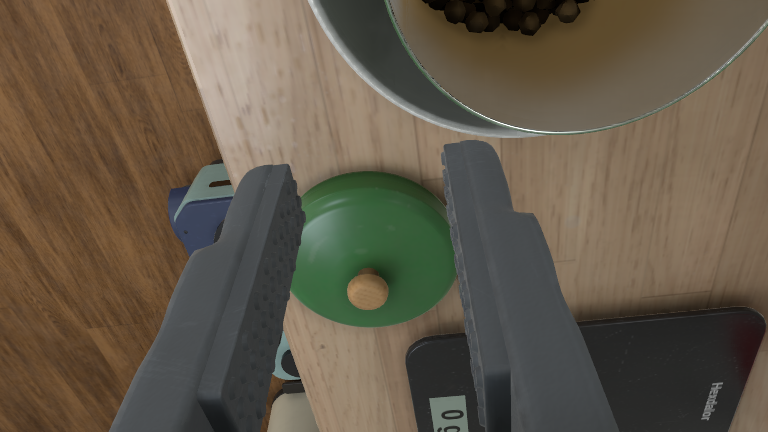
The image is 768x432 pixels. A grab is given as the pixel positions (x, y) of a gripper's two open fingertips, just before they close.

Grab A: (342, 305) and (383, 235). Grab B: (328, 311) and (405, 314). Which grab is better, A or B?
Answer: A

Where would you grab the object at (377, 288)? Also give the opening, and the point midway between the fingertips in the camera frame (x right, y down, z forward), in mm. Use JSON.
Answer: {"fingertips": [[327, 274], [408, 275]], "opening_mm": 43, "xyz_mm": [-8, 31, 291]}

